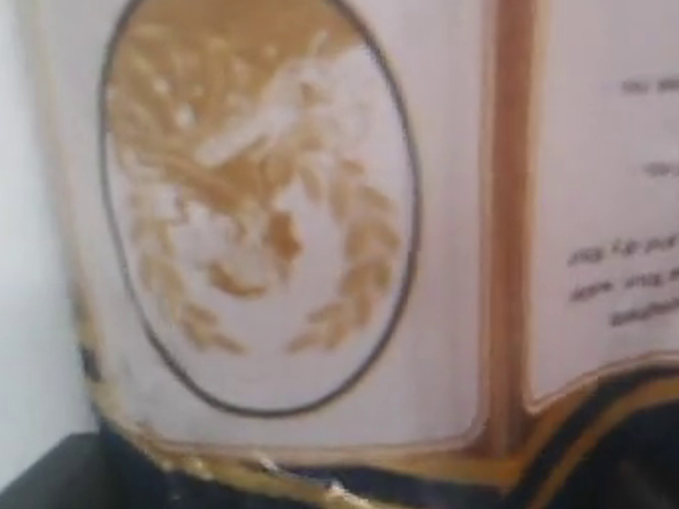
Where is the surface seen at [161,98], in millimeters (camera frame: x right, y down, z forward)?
(-16, -14, 89)

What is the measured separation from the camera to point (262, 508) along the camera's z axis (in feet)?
0.338

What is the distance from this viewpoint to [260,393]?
0.318 feet

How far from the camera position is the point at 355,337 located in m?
0.094

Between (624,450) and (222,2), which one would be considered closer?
(222,2)

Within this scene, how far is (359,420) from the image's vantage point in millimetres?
97

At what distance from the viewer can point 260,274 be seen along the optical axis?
92 millimetres

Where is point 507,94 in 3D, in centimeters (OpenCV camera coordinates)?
(1.5, -1.4, 8.7)

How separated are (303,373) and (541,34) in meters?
0.039

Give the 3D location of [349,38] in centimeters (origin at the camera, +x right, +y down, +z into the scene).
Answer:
(0.1, -1.8, 8.4)

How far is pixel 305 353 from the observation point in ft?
0.310

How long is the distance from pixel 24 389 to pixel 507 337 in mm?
57

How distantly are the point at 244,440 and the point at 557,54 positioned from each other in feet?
0.160

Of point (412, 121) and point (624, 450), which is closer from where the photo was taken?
point (412, 121)

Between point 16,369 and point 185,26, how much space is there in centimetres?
4.9

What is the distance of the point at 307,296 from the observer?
0.092 meters

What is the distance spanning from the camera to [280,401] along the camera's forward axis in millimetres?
97

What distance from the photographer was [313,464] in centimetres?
10.0

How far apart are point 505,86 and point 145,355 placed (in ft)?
0.146

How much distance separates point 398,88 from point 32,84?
0.139 feet
